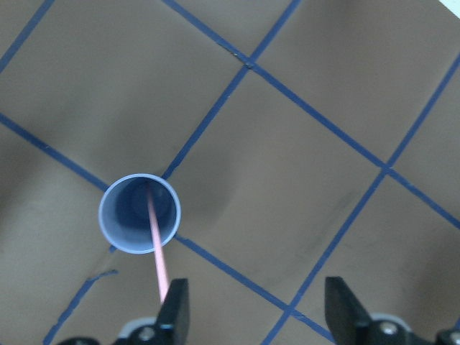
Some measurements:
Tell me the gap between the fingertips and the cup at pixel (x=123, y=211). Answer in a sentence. I'd put it at 27.9 cm.
